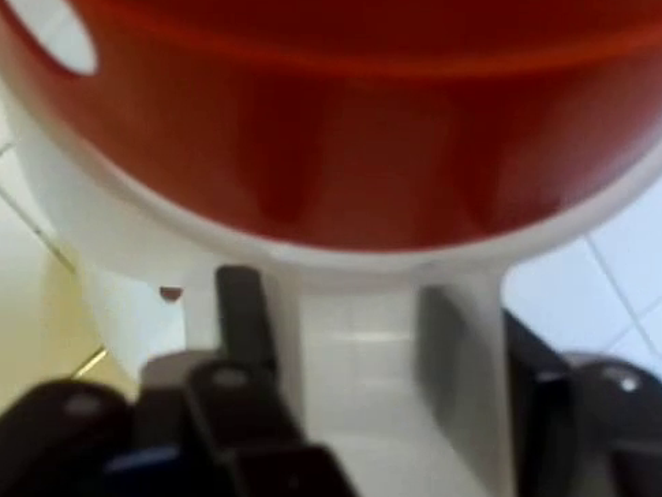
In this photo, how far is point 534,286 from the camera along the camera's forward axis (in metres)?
0.591

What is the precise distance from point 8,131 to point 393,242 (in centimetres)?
33.8

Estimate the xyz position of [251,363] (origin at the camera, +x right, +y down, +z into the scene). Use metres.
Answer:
(-0.011, 0.015, 0.132)

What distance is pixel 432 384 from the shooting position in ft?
0.536

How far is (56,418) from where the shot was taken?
11.2cm

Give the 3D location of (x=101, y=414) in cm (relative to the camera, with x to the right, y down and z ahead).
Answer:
(-2.7, 1.9, 11.5)

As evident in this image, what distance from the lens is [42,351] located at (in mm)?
481

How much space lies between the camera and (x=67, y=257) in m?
0.470

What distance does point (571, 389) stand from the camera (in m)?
0.131

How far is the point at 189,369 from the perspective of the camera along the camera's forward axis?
0.133 meters

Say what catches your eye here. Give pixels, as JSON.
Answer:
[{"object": "handle", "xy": [397, 440]}]

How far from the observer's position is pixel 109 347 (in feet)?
1.576

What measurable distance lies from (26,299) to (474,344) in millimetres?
356
